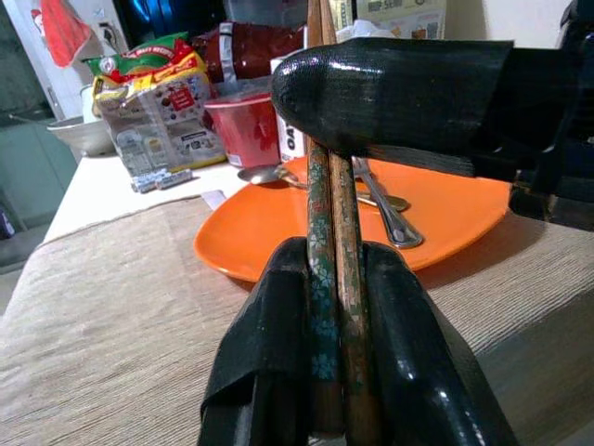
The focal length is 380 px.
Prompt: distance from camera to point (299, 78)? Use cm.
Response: 10.0

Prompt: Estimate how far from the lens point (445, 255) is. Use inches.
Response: 8.6

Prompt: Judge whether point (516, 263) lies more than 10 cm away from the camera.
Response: yes

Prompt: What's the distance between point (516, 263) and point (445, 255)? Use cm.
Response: 4.7

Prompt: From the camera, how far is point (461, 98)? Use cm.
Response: 7.6

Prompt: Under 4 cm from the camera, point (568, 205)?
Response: no

